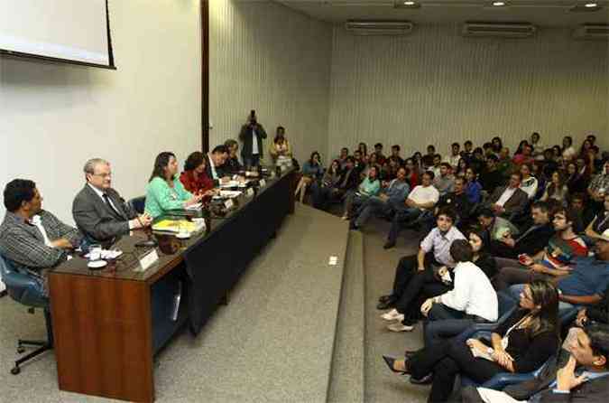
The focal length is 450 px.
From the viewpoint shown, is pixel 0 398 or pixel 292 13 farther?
pixel 292 13

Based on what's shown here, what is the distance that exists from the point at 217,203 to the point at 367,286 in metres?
1.82

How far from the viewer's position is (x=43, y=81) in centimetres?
371

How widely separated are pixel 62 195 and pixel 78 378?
2.19 metres

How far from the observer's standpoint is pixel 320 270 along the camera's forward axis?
4230mm

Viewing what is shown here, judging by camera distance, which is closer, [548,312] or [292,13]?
[548,312]

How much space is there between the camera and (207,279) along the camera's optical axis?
2.82 m

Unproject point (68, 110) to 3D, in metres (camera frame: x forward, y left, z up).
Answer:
(3.98, 2.07, 0.79)

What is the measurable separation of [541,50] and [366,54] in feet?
11.6

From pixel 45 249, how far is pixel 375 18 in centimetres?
793

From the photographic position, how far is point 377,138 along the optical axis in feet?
32.9

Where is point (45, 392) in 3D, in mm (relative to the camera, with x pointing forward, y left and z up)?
(2303, 1312, -967)

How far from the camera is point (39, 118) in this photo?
3.67 metres

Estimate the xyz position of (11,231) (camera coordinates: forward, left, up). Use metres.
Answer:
(2.41, 1.55, -0.16)

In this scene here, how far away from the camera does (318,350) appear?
281 centimetres

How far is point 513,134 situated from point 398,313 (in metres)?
7.35

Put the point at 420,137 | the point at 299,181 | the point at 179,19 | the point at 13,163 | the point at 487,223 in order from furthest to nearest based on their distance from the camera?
the point at 420,137 > the point at 299,181 > the point at 179,19 > the point at 487,223 > the point at 13,163

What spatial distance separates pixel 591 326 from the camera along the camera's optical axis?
80.4 inches

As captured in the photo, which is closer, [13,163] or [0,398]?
[0,398]

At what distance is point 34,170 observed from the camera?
144 inches

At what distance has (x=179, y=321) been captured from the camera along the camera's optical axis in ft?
9.12

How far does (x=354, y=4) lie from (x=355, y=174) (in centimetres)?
282

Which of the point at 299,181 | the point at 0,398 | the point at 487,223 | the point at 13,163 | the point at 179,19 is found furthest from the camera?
the point at 299,181
